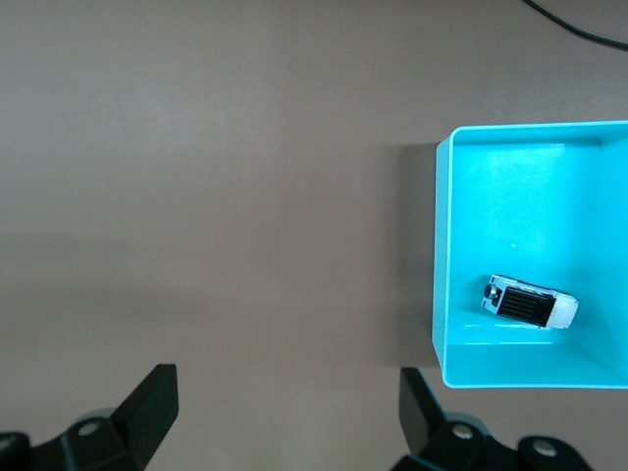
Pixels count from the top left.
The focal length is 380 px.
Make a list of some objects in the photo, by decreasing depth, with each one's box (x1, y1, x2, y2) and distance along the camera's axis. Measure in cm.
- blue plastic bin: [433, 121, 628, 389]; 52.5 cm
- white toy car: [482, 275, 579, 329]; 49.2 cm

